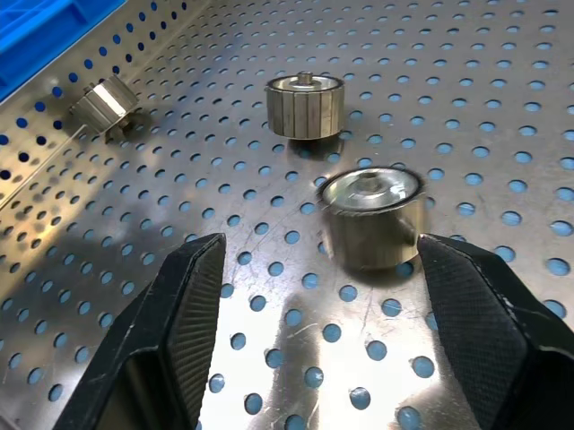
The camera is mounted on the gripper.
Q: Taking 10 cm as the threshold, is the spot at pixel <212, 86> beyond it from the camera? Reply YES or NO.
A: YES
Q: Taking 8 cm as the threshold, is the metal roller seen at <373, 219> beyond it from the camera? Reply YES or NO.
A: YES
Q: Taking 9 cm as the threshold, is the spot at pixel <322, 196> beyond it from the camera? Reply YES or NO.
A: YES
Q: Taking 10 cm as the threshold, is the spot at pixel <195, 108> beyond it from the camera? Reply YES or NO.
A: YES
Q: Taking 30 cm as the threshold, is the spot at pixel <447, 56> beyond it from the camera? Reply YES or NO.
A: NO
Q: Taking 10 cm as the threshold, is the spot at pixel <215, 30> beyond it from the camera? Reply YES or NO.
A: YES
